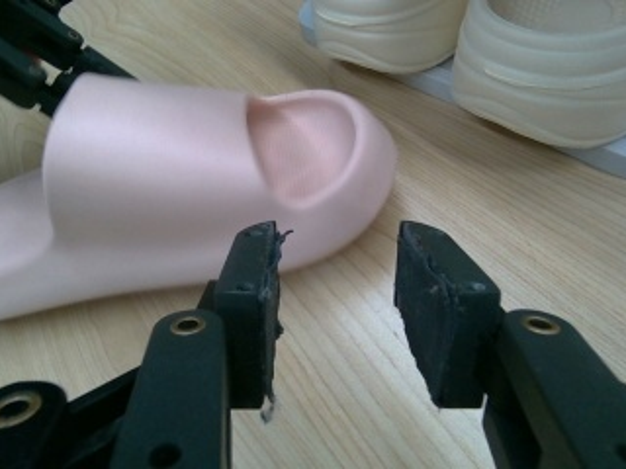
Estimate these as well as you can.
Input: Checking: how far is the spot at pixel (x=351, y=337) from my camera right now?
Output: From the lens, the spot at pixel (x=351, y=337) is about 18.0 cm away.
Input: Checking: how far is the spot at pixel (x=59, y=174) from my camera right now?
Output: From the lens, the spot at pixel (x=59, y=174) is about 16.3 cm away.
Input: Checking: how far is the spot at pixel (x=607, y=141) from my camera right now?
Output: From the lens, the spot at pixel (x=607, y=141) is about 18.1 cm away.
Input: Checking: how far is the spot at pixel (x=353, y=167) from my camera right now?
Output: From the lens, the spot at pixel (x=353, y=167) is about 18.1 cm away.
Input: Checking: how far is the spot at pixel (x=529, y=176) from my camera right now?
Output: From the lens, the spot at pixel (x=529, y=176) is about 20.1 cm away.
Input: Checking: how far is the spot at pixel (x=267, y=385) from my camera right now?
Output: From the lens, the spot at pixel (x=267, y=385) is about 7.9 cm away.
